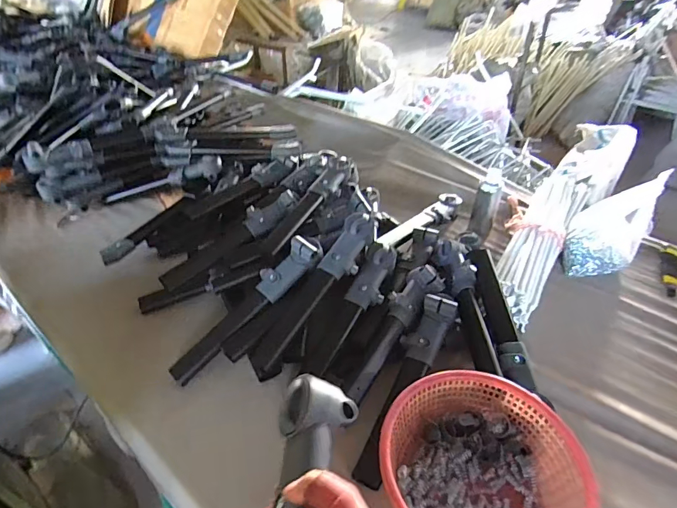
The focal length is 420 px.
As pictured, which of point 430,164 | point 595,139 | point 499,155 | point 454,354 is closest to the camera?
point 454,354

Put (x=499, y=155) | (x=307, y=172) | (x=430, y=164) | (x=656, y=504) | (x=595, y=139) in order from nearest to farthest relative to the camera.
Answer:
(x=656, y=504) → (x=307, y=172) → (x=430, y=164) → (x=595, y=139) → (x=499, y=155)

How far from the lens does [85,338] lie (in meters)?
0.88

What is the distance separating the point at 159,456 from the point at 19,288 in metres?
0.60

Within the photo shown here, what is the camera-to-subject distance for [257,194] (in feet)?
3.92

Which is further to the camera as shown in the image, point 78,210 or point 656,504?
point 78,210

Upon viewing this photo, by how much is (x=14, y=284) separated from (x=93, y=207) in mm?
354

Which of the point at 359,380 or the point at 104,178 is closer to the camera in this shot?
the point at 359,380

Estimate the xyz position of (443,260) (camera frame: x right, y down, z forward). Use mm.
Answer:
(250, 15, 1003)

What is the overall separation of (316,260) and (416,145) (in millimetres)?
848

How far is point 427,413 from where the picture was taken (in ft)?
2.48

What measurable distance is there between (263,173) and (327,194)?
10.19 inches

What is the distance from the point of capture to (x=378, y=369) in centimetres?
79.7

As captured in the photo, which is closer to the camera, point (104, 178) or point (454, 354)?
point (454, 354)

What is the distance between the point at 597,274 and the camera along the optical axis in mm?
1061

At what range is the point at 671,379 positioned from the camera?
2.805 feet

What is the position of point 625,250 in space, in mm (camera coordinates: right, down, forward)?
(734, -10, 1083)

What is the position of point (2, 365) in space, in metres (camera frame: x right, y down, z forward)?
(-1.366, 0.451, 1.716)

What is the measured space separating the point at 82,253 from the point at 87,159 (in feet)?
1.01

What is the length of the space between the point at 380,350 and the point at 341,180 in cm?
50.2

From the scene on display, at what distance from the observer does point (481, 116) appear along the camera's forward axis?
2163 millimetres

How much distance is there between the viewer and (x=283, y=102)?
5.944ft

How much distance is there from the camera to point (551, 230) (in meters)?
1.11
